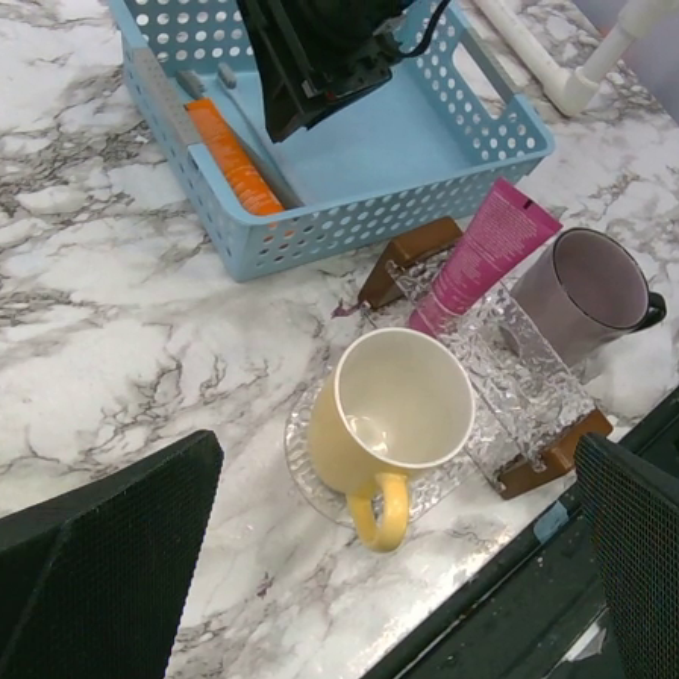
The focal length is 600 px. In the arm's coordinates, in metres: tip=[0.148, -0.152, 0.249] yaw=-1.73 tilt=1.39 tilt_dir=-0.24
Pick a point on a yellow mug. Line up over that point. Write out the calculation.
Yellow mug: at (393, 416)
Spot straight below the gripper: (255, 585)
Offset right in the image ~ 0.072 m
Offset up in the image ~ 0.107 m
Image right, in the arm's axes = (cos(yaw), sin(yaw)) = (cos(-1.73), sin(-1.73)) = (-0.159, -0.987)
Image up, in the arm's axes = (-sin(yaw), cos(yaw)) = (0.987, -0.159)
Move = offset right * image right + offset up * image up = 0.072 * (-0.159, -0.987) + 0.107 * (0.987, -0.159) = (0.094, -0.088) m
Goal = tip + move = (0.148, -0.152) + (0.094, -0.088) = (0.242, -0.240) m
Length of the move = sqrt(0.094**2 + (-0.088)**2) = 0.129 m
Lined up to begin with (within 0.02 m)? 0.129 >= 0.02, so no
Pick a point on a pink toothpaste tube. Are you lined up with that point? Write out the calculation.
Pink toothpaste tube: at (511, 226)
Spot straight below the gripper: (255, 585)
Offset right in the image ~ 0.102 m
Offset up in the image ~ 0.184 m
Image right, in the arm's axes = (cos(yaw), sin(yaw)) = (cos(-1.73), sin(-1.73)) = (-0.159, -0.987)
Image up, in the arm's axes = (-sin(yaw), cos(yaw)) = (0.987, -0.159)
Move = offset right * image right + offset up * image up = 0.102 * (-0.159, -0.987) + 0.184 * (0.987, -0.159) = (0.165, -0.130) m
Goal = tip + move = (0.148, -0.152) + (0.165, -0.130) = (0.313, -0.282) m
Length of the move = sqrt(0.165**2 + (-0.130)**2) = 0.210 m
Lined up (within 0.02 m)? 0.210 >= 0.02, so no
